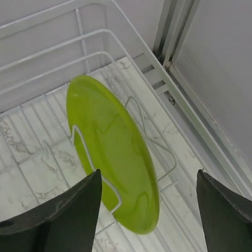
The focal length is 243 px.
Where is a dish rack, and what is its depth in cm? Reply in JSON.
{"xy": [29, 51], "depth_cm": 24.1}
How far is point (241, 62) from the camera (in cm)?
27.1
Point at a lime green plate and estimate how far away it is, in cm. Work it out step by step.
Pixel: (115, 150)
Edge pixels: (75, 77), (151, 230)
Apparent size = sqrt((151 - 75)**2 + (230 - 77)**2) = 171 px
True size ~ 14.0 cm
Depth = focal length * true size / apparent size = 243 * 14.0 / 171 = 19.9 cm
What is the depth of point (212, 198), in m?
0.113
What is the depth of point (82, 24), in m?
0.251
